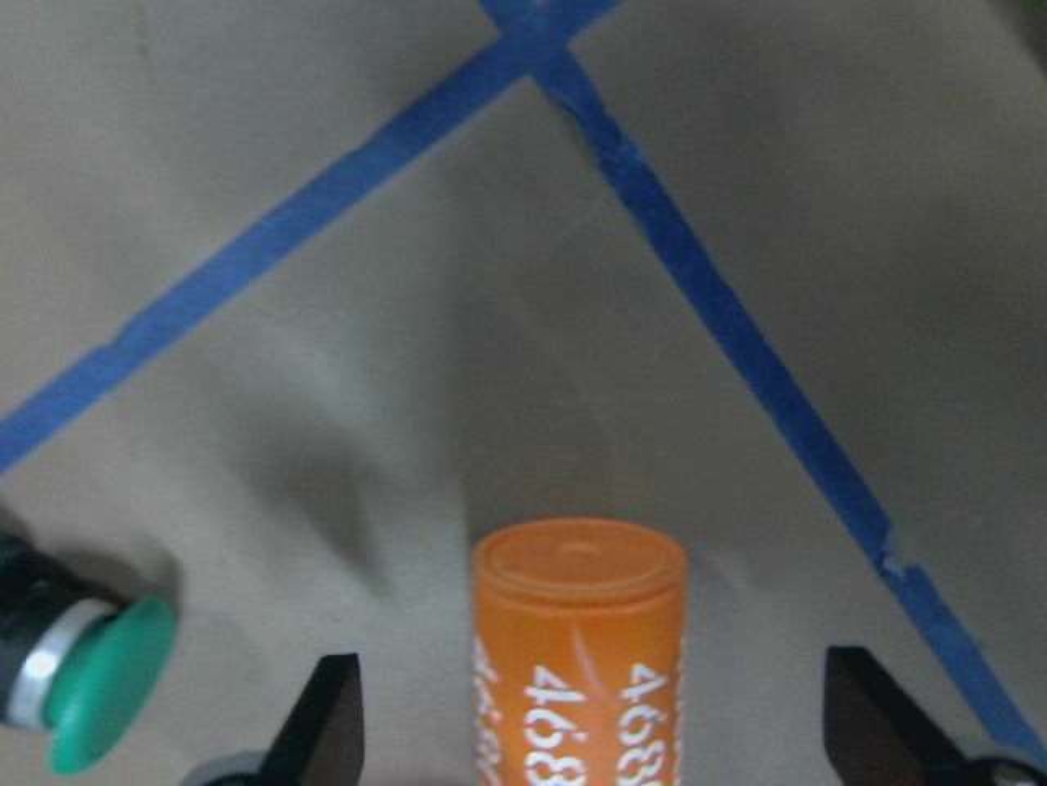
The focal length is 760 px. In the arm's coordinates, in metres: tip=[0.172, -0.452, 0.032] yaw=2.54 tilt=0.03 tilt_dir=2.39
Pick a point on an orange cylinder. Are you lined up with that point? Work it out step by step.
Orange cylinder: pixel (576, 657)
Going straight down, the gripper lands at: (586, 668)
Offset right in the image ≈ -0.003 m
Offset up in the image ≈ 0.006 m
Image right, in the arm's axes = (cos(yaw), sin(yaw)) = (cos(2.54), sin(2.54)) = (-0.824, 0.566)
Image up, in the arm's axes = (-sin(yaw), cos(yaw)) = (-0.566, -0.824)
Move = offset right · image right + offset up · image up = -0.003 · (-0.824, 0.566) + 0.006 · (-0.566, -0.824) = (-0.001, -0.007) m
New position = tip + move = (0.172, -0.452) + (-0.001, -0.007) = (0.171, -0.459) m
Length of the move = √((-0.001)² + (-0.007)²) = 0.007 m
Lined up (within 0.02 m)? 0.007 < 0.02, so yes
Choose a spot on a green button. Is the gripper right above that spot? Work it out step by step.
Green button: pixel (89, 682)
Going straight down, the gripper lands at: (586, 668)
Offset right in the image ≈ -0.103 m
Offset up in the image ≈ 0.001 m
Image right, in the arm's axes = (cos(yaw), sin(yaw)) = (cos(2.54), sin(2.54)) = (-0.824, 0.566)
Image up, in the arm's axes = (-sin(yaw), cos(yaw)) = (-0.566, -0.824)
Move = offset right · image right + offset up · image up = -0.103 · (-0.824, 0.566) + 0.001 · (-0.566, -0.824) = (0.084, -0.059) m
New position = tip + move = (0.172, -0.452) + (0.084, -0.059) = (0.256, -0.511) m
Length of the move = √(0.084² + (-0.059)²) = 0.103 m
Lined up (within 0.02 m)? 0.103 ≥ 0.02, so no
